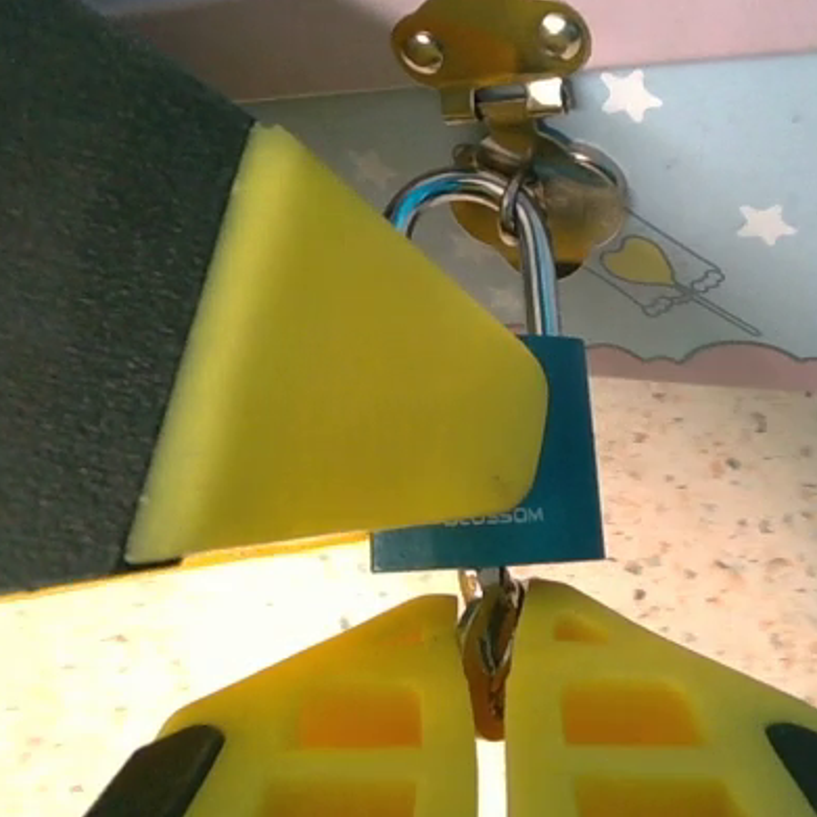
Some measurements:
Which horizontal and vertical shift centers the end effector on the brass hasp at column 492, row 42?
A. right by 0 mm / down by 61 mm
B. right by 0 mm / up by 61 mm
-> B.
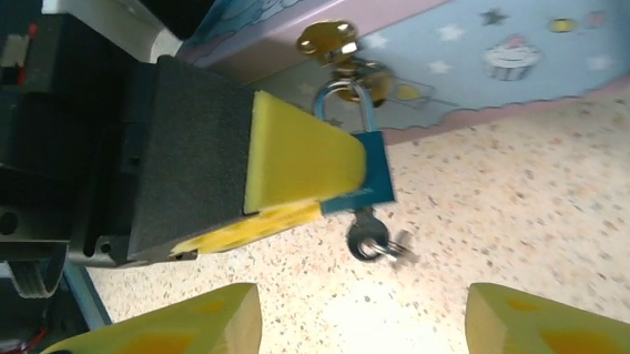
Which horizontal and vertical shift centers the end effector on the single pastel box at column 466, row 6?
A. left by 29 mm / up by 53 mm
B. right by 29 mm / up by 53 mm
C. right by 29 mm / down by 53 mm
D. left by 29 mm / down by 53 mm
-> B.
